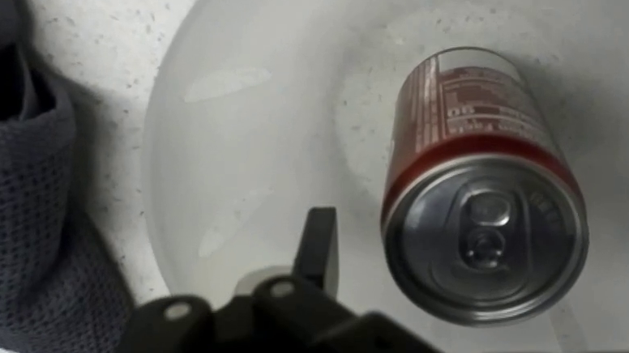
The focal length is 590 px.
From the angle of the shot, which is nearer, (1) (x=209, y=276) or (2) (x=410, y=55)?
(1) (x=209, y=276)

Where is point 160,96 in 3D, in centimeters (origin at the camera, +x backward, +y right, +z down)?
(-17.2, -4.3, -2.2)

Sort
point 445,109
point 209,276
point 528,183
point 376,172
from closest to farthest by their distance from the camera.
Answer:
point 528,183 → point 445,109 → point 209,276 → point 376,172

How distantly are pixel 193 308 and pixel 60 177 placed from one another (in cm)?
17.3

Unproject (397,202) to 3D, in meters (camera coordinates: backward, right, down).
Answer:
(-0.150, 0.021, 0.007)

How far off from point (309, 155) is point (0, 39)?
12.7 centimetres

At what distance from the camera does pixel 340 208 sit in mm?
266

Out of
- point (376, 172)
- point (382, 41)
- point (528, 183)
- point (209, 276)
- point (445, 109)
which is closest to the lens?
point (528, 183)

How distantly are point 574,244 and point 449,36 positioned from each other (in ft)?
0.372

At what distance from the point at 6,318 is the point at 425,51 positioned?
21.3cm

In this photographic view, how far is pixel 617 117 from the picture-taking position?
9.02 inches

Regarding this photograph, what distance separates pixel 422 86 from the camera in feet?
0.651

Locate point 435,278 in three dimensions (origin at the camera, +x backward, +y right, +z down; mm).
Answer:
(-154, 32, 27)

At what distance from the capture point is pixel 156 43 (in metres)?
0.257

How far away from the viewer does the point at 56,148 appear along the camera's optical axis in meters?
0.253

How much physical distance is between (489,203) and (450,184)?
0.42 inches

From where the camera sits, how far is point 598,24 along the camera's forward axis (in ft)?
0.702

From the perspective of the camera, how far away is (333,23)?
0.767 feet

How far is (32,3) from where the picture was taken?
25.9 cm

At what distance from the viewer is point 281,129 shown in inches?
9.43

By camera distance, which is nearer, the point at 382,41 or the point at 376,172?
the point at 382,41

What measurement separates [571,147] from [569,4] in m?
0.060

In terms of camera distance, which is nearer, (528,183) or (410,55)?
(528,183)
